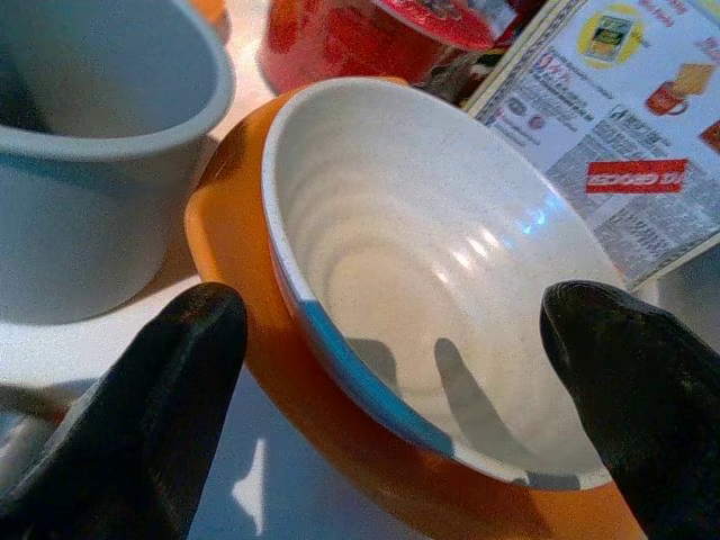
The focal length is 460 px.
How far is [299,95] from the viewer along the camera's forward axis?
0.472ft

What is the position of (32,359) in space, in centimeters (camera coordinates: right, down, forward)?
(-9.1, 2.6, 12.6)

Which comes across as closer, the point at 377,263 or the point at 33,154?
the point at 33,154

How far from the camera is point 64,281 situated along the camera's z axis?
4.65 inches

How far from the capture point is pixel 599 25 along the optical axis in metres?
0.19

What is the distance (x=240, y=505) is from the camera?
0.13 meters

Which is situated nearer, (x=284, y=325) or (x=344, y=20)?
(x=284, y=325)

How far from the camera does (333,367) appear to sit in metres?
0.10

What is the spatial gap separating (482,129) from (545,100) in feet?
0.14

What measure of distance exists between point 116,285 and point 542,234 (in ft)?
0.53

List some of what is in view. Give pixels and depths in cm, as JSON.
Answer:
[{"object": "orange dish", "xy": [339, 451], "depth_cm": 10.2}, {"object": "white bowl", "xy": [439, 360], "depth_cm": 17.1}]

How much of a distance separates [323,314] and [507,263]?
0.12m

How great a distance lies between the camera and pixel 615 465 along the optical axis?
7.9 cm

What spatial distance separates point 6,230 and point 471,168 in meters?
0.16

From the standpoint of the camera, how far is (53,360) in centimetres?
12.9

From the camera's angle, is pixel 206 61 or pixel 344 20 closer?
pixel 206 61

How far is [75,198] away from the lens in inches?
3.77

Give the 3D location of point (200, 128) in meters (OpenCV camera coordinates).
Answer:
(-0.037, -0.032, 0.107)
